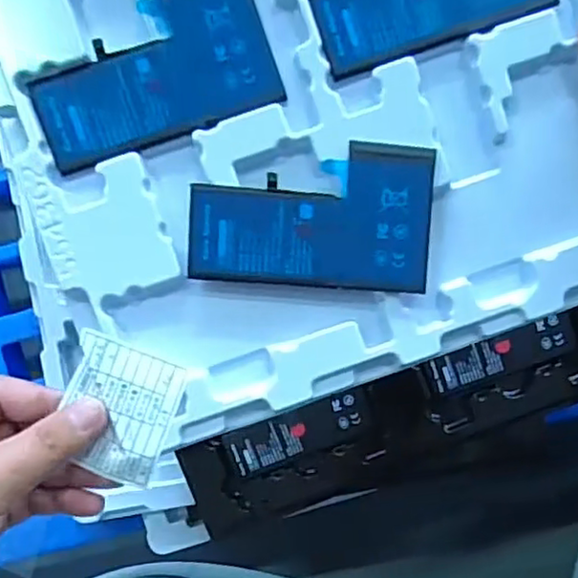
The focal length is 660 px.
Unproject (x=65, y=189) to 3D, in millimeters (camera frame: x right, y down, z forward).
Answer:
(-94, -40, 301)

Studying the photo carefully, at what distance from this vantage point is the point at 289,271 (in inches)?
11.57

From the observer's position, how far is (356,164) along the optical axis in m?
0.295

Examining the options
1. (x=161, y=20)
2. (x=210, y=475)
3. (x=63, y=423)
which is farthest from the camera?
(x=210, y=475)

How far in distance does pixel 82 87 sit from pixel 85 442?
152 millimetres

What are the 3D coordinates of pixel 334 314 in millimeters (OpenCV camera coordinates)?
(21, 13, 302)

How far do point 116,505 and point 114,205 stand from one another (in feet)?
0.743

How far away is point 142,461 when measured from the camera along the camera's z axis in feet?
0.944

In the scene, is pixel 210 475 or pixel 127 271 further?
pixel 210 475

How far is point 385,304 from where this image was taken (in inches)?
11.64

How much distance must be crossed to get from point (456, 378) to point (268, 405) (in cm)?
15.9

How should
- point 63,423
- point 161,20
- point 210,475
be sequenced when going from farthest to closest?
1. point 210,475
2. point 161,20
3. point 63,423

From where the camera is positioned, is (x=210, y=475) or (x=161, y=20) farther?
(x=210, y=475)

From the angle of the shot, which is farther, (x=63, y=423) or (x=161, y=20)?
(x=161, y=20)

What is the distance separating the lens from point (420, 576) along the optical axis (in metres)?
0.574

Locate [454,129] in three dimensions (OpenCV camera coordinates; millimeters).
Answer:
(75, -70, 305)

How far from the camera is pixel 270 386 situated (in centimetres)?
29.3

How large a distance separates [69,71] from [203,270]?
10.1 cm

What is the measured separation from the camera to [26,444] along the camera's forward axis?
0.267m

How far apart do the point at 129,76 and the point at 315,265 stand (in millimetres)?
112

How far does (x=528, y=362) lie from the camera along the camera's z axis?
15.54 inches

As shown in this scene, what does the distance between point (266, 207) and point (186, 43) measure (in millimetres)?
77

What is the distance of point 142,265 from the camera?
11.70 inches
